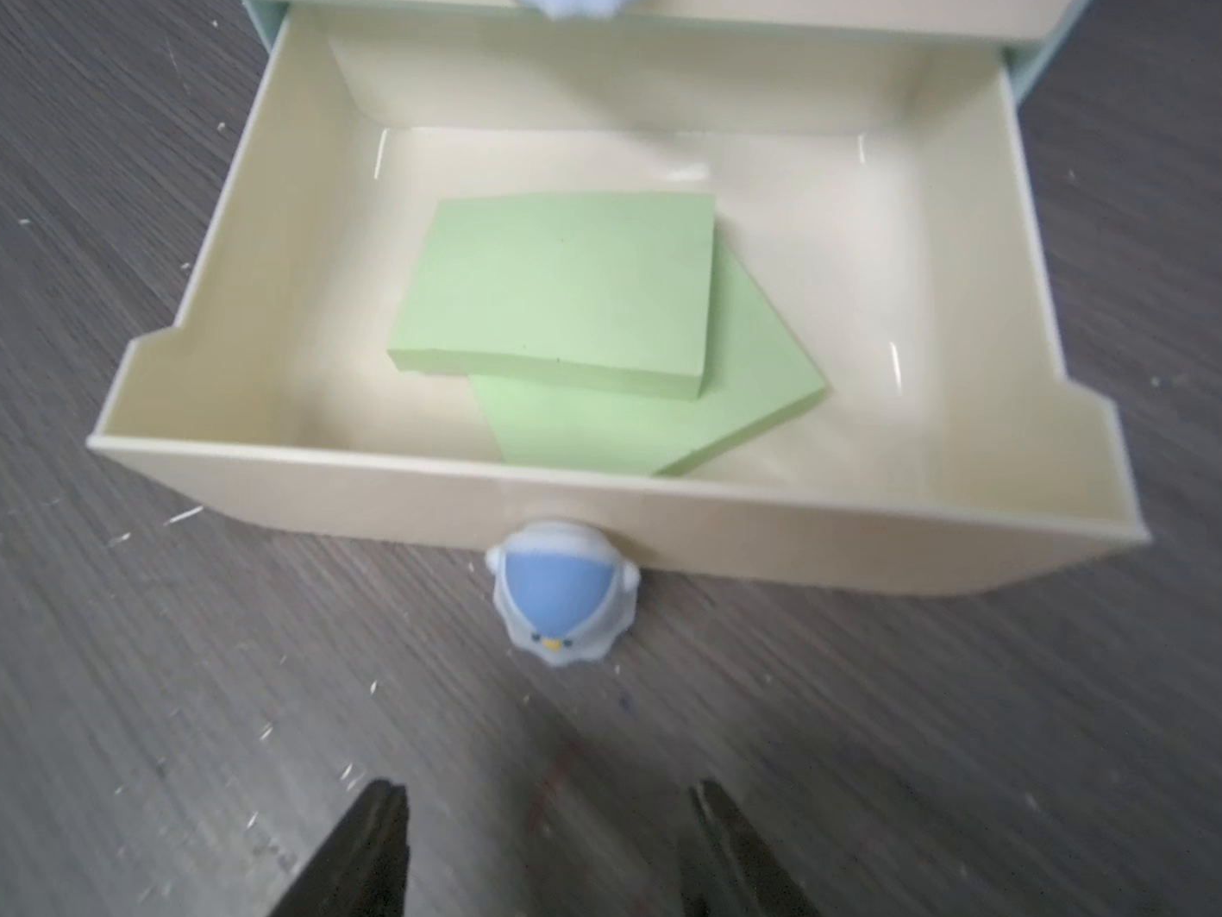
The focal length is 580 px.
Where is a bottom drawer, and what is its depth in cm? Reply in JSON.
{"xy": [661, 103], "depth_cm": 16.6}
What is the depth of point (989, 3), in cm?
10.7
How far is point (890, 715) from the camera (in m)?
0.121
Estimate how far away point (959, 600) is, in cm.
12.7
